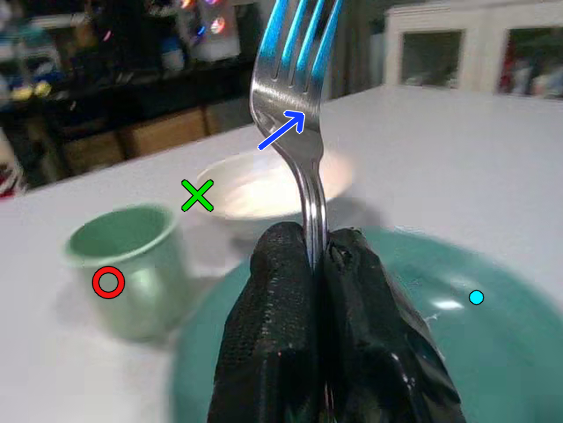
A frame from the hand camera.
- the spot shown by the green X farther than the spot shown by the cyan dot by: 9.7 centimeters
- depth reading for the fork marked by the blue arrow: 12.0 centimeters
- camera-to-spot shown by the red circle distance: 23.8 centimeters
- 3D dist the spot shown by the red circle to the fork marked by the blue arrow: 18.9 centimeters
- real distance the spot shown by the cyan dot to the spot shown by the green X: 24.9 centimeters
